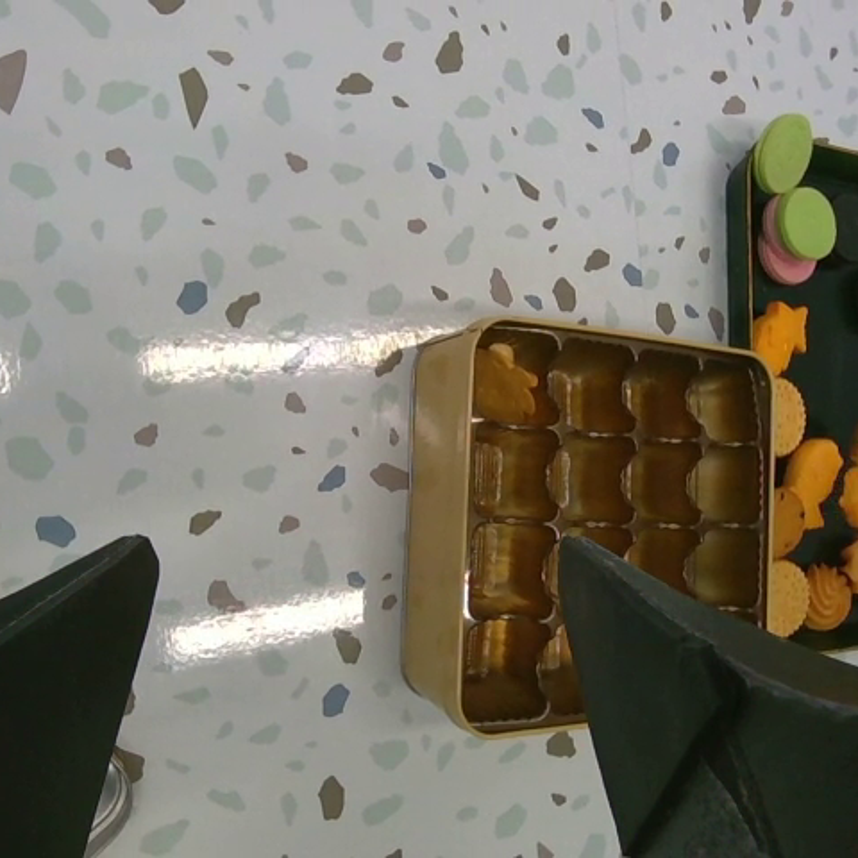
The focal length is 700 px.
The side of the gripper that the box seen at (x=438, y=537) is on is the right.
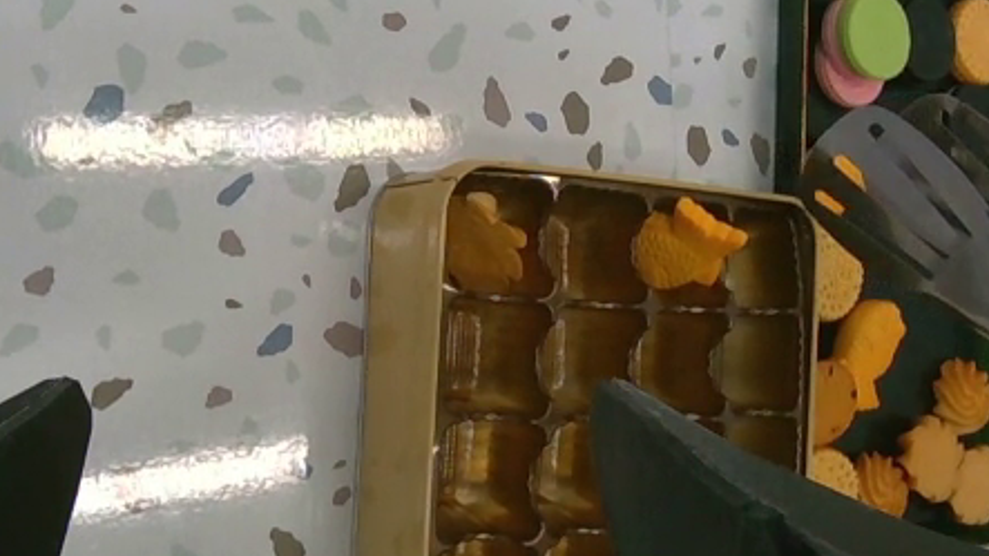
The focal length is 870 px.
The side of the gripper that the dark green tray seen at (x=798, y=45) is on is the right.
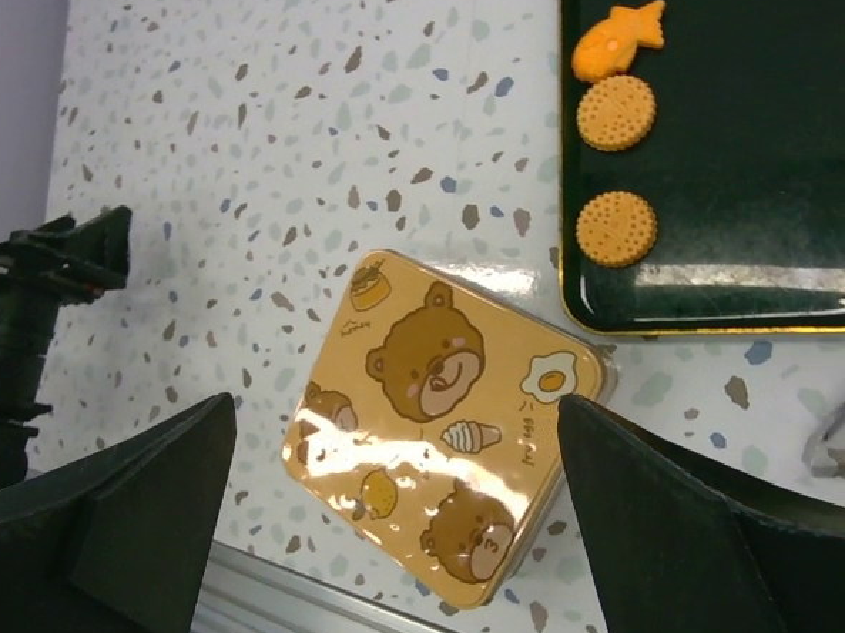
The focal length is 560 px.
The side of the gripper that the cookies is on is the right.
